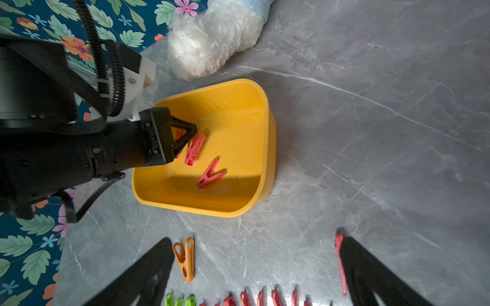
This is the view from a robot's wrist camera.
Input: left or right of the gripper, the loose red clothespin @ [209, 175]?
Output: left
Input: How much more must the gripper move forward for its fingers to be level with the loose red clothespin @ [209, 175], in cm?
Output: roughly 17.9 centimeters
Input: Compute the up-down displacement of the orange clothespin @ [185, 258] from the gripper's pointing axis in the end effector's frame. Report lengths in cm.
Output: down by 17.6 centimeters
Input: left or right to line up w/ the orange clothespin @ [185, 258]?
Output: left
Input: How much farther forward along the approach axis is the orange clothespin @ [185, 258] than the fingertips, in cm?
Output: roughly 10.7 centimeters
